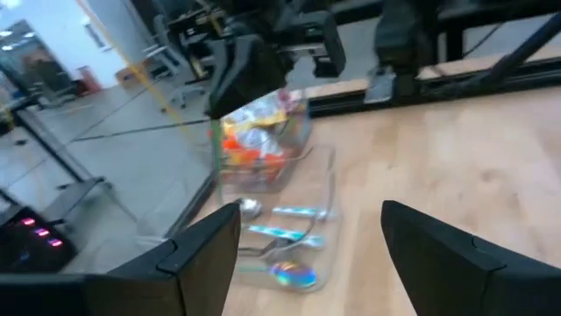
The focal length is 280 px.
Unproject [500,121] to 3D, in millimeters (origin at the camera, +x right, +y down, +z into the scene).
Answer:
(352, -63, 453)

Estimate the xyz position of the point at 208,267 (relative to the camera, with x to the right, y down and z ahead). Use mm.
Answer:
(-19, 28, 74)

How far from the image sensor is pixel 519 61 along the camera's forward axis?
47.3 centimetres

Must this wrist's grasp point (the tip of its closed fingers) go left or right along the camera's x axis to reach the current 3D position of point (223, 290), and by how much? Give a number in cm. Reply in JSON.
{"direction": "left", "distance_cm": 2.8}

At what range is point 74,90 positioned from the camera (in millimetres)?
5007

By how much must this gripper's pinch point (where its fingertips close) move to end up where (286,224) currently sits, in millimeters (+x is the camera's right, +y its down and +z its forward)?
(-5, 78, 328)

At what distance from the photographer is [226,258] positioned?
0.288 ft

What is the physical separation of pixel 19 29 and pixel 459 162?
6.29m

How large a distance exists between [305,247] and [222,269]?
32.3cm

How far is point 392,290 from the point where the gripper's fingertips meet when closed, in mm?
257

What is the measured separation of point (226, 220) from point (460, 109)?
55.6 centimetres

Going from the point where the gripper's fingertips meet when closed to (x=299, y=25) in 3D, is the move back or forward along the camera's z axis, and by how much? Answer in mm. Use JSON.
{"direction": "forward", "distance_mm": 116}

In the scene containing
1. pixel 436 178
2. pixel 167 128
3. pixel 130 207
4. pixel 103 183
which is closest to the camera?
pixel 436 178

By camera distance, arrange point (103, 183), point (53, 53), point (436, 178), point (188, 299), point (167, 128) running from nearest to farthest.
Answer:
point (188, 299) < point (436, 178) < point (103, 183) < point (167, 128) < point (53, 53)

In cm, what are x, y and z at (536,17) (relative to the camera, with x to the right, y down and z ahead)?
(60.2, -34.1, 67.0)

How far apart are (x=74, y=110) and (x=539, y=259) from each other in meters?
6.40

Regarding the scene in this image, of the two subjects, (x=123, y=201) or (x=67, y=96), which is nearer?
(x=123, y=201)

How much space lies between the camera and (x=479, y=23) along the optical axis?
28.30 inches

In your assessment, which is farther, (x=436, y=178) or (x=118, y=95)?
(x=118, y=95)

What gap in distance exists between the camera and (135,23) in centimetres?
473.0

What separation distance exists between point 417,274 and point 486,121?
1.619ft

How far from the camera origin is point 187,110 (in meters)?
3.79

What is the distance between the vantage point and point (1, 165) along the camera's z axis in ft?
9.34

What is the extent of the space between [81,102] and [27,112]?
3.68 metres

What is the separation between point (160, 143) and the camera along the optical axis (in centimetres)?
321.5

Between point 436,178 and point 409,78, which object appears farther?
point 409,78

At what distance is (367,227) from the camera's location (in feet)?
1.26
